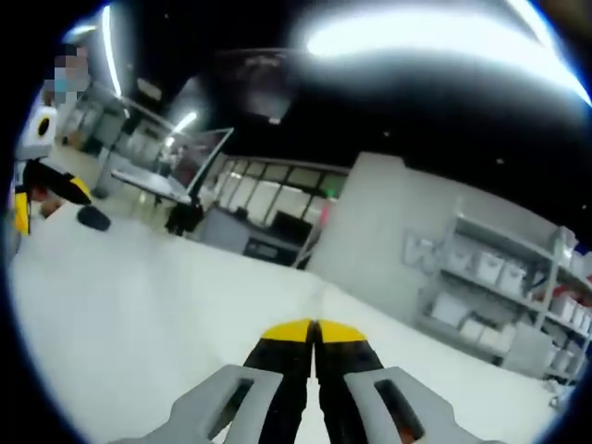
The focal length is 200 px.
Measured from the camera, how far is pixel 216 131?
0.568m

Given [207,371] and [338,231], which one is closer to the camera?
[207,371]

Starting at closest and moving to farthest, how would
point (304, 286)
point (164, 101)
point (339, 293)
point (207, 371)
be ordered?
1. point (207, 371)
2. point (304, 286)
3. point (339, 293)
4. point (164, 101)

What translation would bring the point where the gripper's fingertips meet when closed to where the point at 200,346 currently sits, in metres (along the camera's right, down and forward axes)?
(-0.154, 0.099, 0.067)

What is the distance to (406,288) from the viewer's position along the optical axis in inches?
90.86

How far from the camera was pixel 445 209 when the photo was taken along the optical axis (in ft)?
7.446

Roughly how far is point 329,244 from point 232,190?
3.763 metres

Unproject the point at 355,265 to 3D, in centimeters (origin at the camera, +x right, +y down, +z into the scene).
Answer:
(67.0, 51.5, 272.3)

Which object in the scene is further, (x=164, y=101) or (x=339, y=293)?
(x=164, y=101)

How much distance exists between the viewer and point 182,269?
0.372 meters

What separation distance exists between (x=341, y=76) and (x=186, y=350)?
2764mm

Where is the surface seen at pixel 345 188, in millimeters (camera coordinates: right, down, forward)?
(588, -655, 3061)

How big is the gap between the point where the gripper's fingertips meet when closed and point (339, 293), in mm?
893

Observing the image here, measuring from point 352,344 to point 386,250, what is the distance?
2.724m

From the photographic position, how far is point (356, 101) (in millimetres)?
2227

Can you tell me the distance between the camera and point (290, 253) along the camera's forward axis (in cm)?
273.8

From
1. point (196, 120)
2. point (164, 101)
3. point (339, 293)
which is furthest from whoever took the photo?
point (196, 120)

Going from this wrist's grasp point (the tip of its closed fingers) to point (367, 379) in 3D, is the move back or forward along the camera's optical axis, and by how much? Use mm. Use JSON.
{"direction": "back", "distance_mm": 77}

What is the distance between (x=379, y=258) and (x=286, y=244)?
1.307m

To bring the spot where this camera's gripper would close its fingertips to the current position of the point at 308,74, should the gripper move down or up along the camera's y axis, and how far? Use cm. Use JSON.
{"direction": "up", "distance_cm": 55.9}

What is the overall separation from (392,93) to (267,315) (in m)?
2.529

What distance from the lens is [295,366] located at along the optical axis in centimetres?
6.2

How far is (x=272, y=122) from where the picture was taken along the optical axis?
0.492 metres

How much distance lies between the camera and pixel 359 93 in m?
2.063

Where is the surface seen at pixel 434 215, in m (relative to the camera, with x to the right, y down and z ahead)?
(1.755, -0.183, 2.339)

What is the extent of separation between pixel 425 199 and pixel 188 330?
2.962 metres
